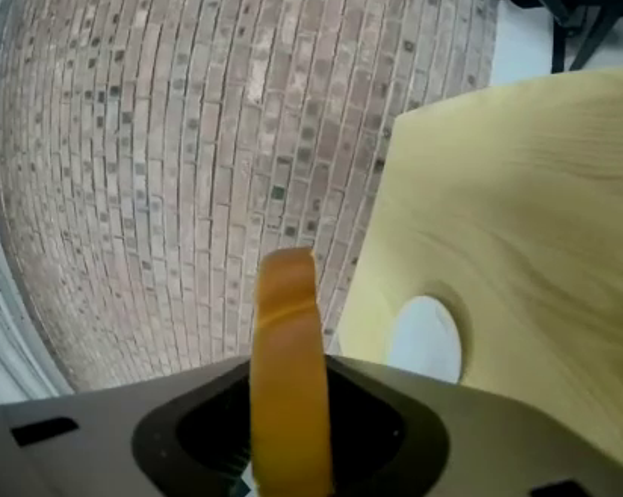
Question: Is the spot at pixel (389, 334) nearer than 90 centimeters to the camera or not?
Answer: Yes

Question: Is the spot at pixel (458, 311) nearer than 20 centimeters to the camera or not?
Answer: No

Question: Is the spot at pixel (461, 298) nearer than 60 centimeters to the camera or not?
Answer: Yes

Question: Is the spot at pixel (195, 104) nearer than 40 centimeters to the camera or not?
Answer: No

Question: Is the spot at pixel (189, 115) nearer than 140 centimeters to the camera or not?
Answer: Yes

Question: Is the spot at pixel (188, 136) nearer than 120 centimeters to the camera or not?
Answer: Yes

